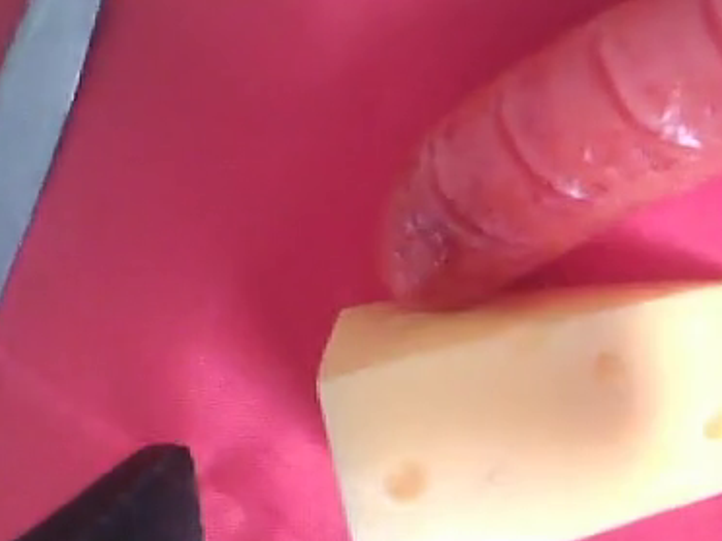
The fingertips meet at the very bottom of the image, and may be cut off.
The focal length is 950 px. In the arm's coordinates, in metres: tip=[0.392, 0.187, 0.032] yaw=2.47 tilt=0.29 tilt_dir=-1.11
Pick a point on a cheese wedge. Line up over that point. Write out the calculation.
Cheese wedge: pixel (546, 433)
Where the gripper would land: (515, 473)
Error right in the picture ≈ 0.003 m
Error up in the picture ≈ 0.004 m
Picture right, in the arm's axes = (cos(yaw), sin(yaw)) = (cos(2.47), sin(2.47)) = (-0.783, 0.622)
Picture up, in the arm's axes = (-sin(yaw), cos(yaw)) = (-0.622, -0.783)
Move = error right × picture right + error up × picture up = 0.003 × (-0.783, 0.622) + 0.004 × (-0.622, -0.783) = (-0.005, -0.001) m
New position = tip + move = (0.392, 0.187) + (-0.005, -0.001) = (0.387, 0.186) m
Distance to move = √((-0.005)² + (-0.001)²) = 0.005 m
Lined up before moving (within 0.02 m)? 0.005 < 0.02, so yes
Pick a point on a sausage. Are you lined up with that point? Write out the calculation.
Sausage: pixel (717, 84)
Where the gripper would land: (515, 473)
Error right in the picture ≈ 0.023 m
Error up in the picture ≈ 0.054 m
Picture right, in the arm's axes = (cos(yaw), sin(yaw)) = (cos(2.47), sin(2.47)) = (-0.783, 0.622)
Picture up, in the arm's axes = (-sin(yaw), cos(yaw)) = (-0.622, -0.783)
Move = error right × picture right + error up × picture up = 0.023 × (-0.783, 0.622) + 0.054 × (-0.622, -0.783) = (-0.052, -0.028) m
New position = tip + move = (0.392, 0.187) + (-0.052, -0.028) = (0.340, 0.159) m
Distance to move = √((-0.052)² + (-0.028)²) = 0.059 m
Lined up (within 0.02 m)? 0.059 ≥ 0.02, so no
